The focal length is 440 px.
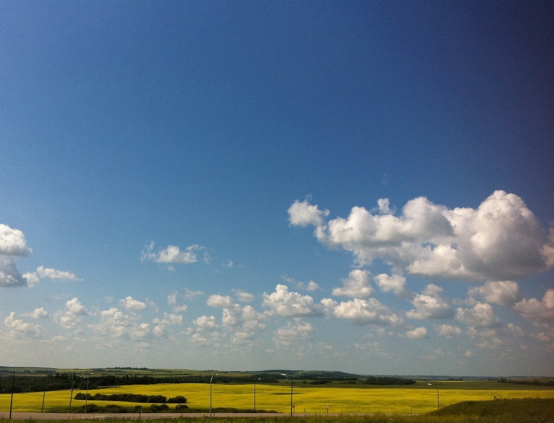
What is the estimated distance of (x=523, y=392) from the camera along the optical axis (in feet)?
215

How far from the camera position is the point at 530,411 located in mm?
49594

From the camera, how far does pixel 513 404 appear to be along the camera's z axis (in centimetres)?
6000

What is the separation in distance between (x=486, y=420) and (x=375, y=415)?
1943 cm

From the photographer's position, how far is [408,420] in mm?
53000

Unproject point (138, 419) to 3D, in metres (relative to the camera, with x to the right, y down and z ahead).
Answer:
(-21.54, 32.38, 68.12)

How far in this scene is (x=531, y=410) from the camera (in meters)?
49.5

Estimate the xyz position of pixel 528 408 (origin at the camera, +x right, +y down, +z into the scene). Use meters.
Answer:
(29.81, 23.28, 51.72)

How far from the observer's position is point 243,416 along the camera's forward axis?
78.0 m

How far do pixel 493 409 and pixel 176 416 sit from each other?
51576mm

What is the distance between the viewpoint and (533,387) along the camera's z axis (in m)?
53.8

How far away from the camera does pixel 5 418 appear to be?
79.6 metres

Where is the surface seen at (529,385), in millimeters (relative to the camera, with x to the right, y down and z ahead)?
(31607, 21746, 54719)

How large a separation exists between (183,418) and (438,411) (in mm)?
41871

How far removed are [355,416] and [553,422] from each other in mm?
29246

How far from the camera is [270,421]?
55.1 m
